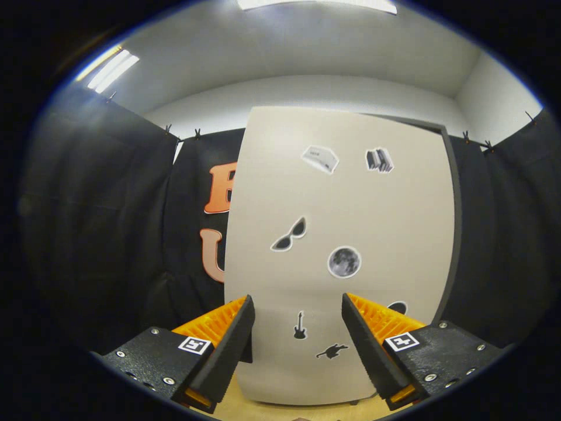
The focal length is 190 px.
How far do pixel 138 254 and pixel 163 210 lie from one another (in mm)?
351

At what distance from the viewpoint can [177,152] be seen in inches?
43.94

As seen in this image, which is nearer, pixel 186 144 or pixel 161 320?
pixel 161 320

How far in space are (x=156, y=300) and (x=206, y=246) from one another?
1.668ft

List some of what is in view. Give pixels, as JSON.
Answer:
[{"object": "moon", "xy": [344, 261]}, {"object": "guitar", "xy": [298, 328]}, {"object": "shoe cabinet door", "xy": [340, 234]}, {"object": "square black-and-white marker tag", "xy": [194, 345]}]

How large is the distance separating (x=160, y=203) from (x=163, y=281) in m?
0.519

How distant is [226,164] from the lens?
96.7cm

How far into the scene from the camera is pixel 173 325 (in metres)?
0.801

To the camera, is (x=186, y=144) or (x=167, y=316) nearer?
(x=167, y=316)

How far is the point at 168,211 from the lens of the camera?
1004mm

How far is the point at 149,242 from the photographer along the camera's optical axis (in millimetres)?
870

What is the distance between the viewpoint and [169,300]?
0.863m

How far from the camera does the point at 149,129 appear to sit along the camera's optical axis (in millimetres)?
821

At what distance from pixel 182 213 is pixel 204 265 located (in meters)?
0.355

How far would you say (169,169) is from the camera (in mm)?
1067

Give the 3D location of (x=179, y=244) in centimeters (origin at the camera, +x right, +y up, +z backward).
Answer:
(-57.2, -21.2, -95.9)

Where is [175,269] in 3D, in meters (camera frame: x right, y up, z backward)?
(-0.616, -0.375, -0.935)
